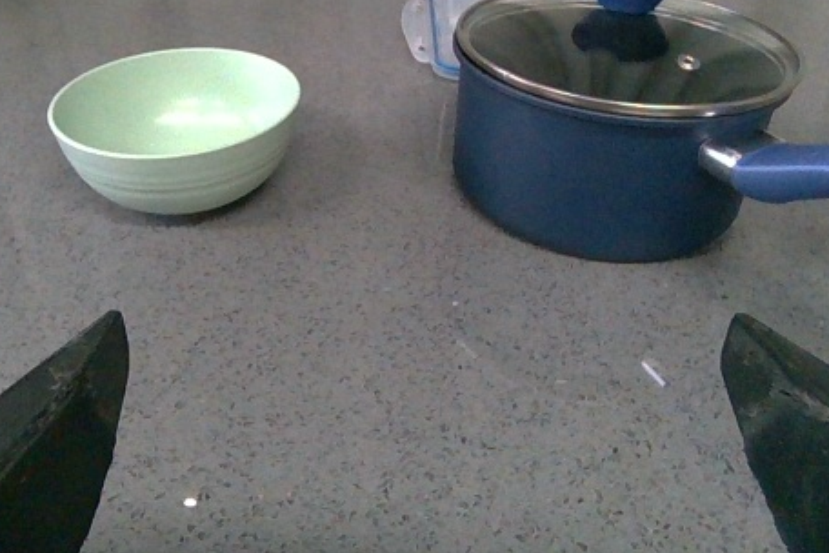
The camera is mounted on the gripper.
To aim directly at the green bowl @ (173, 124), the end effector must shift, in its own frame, down.
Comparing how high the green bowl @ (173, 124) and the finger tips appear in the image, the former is higher.
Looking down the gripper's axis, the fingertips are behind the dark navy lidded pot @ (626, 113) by 21 centimetres.
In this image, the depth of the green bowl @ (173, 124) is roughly 45 centimetres.
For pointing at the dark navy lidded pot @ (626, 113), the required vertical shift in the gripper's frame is down.
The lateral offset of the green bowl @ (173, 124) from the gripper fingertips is 12 centimetres to the left.
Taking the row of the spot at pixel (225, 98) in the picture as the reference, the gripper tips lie below it.
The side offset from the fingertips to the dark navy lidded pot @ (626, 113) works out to 11 centimetres to the right.
